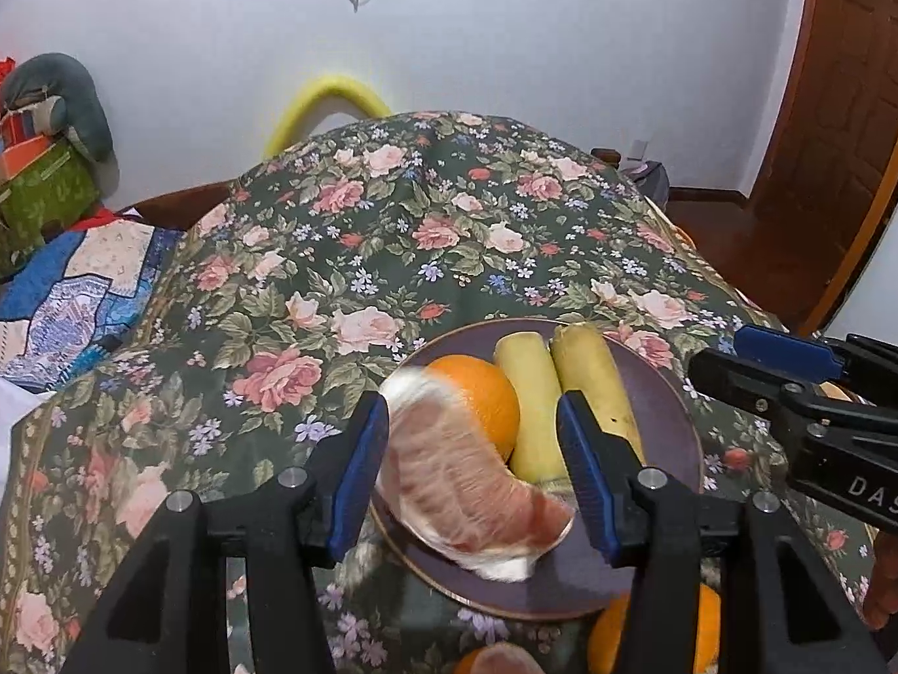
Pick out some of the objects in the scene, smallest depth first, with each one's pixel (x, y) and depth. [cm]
purple plate: [572, 580]; 15.7 cm
orange fruit: [485, 389]; 18.0 cm
yellow banana: [583, 361]; 22.9 cm
yellow banana: [524, 357]; 23.6 cm
yellow foam tube: [348, 88]; 114.2 cm

